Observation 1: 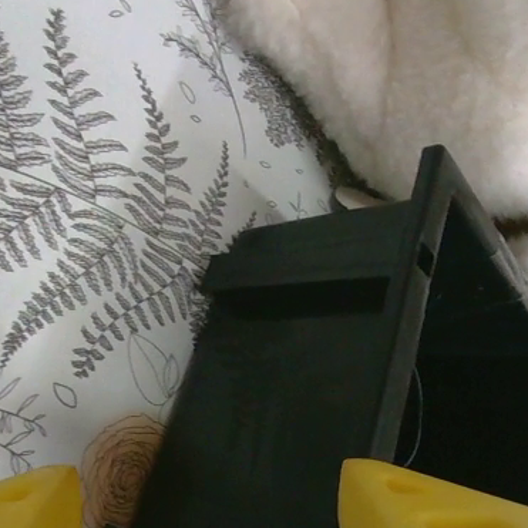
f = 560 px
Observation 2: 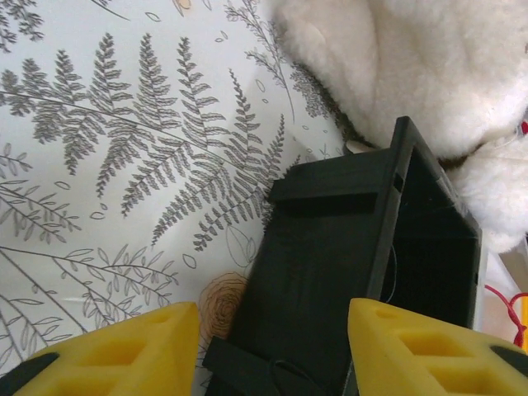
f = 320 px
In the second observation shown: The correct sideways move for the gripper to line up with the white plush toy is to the right.
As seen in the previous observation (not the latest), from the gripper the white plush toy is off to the right.
